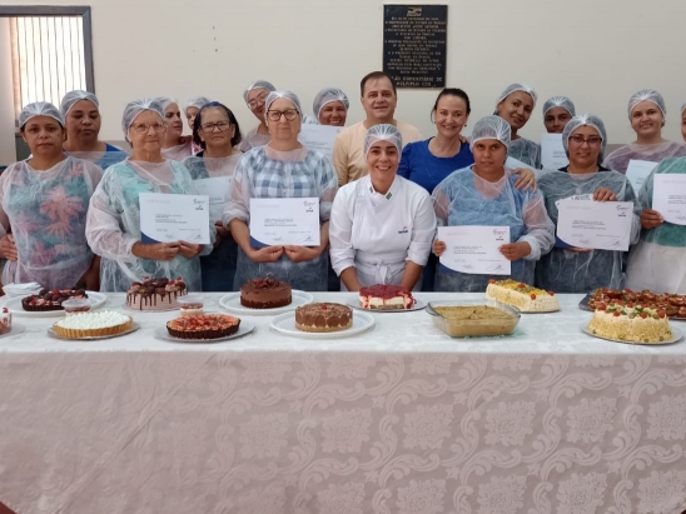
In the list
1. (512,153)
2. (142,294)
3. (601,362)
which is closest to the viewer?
(601,362)

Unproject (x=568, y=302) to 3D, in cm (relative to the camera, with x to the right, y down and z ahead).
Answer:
(111, 22, 302)

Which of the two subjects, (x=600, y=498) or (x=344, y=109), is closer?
(x=600, y=498)

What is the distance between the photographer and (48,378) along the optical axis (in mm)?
2391

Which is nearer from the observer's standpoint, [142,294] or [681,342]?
[681,342]

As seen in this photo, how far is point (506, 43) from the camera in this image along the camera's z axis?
18.1 ft

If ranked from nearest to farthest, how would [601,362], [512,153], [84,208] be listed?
1. [601,362]
2. [84,208]
3. [512,153]

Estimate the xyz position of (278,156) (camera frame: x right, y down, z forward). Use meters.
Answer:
(-0.37, -0.57, 3.61)

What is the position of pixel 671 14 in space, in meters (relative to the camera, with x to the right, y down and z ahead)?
(2.93, -2.17, 5.37)

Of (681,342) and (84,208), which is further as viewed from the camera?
(84,208)

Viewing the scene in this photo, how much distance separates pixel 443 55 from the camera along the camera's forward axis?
5.56 meters

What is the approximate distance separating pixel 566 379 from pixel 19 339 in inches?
82.6

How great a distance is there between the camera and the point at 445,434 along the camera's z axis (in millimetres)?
2323

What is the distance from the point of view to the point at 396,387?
91.0 inches

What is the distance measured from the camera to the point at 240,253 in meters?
3.69

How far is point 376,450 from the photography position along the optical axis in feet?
7.68

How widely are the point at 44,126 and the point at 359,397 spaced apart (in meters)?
2.40

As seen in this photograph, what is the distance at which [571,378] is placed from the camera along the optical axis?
2.27 m

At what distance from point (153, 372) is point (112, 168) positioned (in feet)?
4.77

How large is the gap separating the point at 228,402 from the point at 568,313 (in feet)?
5.08

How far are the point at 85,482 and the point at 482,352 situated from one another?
61.5 inches

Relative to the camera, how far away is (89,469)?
243cm

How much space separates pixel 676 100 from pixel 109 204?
490 centimetres
